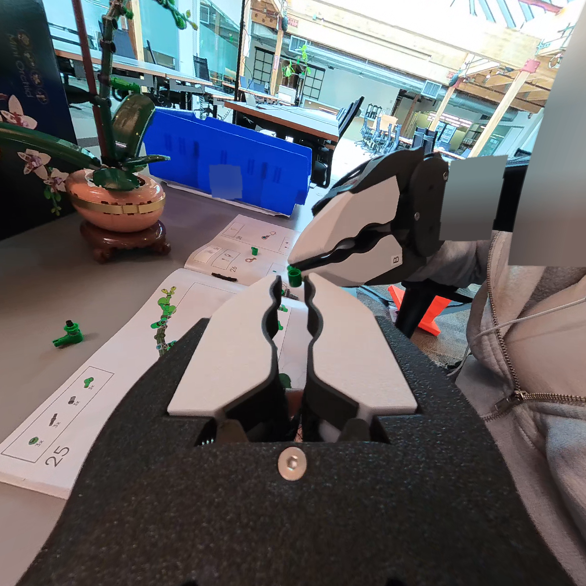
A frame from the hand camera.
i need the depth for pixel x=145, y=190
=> 24.3 cm
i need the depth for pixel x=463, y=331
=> 158.9 cm
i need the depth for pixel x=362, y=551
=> 3.9 cm
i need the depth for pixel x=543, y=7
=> 387.1 cm
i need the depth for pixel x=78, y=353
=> 17.5 cm
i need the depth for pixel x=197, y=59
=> 443.2 cm
